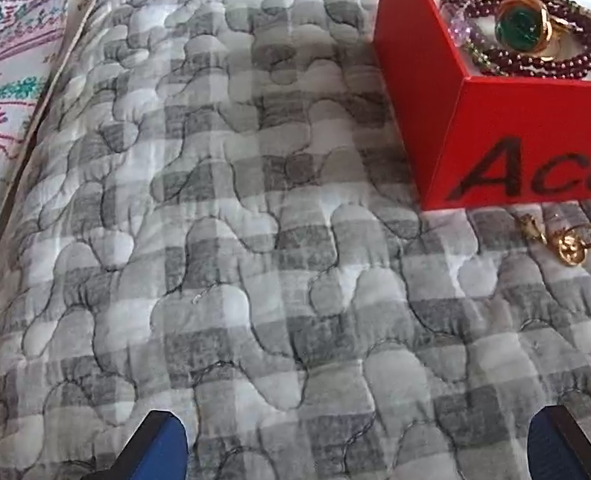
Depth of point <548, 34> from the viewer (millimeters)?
The camera sees point <548, 34> at a depth of 162 millimeters.
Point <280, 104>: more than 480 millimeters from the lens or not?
Nope.
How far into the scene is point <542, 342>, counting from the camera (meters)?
The z-distance from the camera to point <542, 342> is 0.150 meters.
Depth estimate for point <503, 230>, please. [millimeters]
The depth of point <503, 230> is 173 millimeters.
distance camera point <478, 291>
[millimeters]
Looking through the camera, point <478, 291> is about 160 millimeters away.
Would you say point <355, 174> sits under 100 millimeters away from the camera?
Nope.
